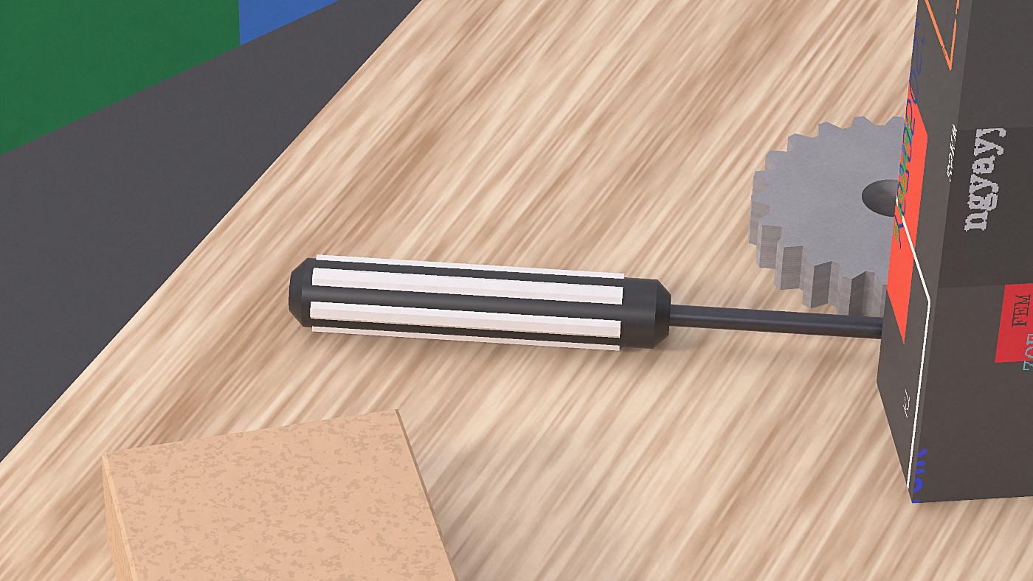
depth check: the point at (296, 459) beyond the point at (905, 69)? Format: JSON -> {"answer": false}
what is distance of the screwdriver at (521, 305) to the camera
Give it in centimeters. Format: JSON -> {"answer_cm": 73.3}
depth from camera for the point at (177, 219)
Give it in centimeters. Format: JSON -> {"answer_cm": 77.5}
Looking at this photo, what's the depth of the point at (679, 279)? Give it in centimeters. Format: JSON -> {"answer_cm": 76.1}
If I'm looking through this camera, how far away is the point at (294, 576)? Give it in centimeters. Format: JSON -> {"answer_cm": 65.1}
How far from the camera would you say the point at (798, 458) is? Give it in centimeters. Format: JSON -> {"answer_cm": 71.6}
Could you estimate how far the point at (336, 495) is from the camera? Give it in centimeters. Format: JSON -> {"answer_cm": 66.9}
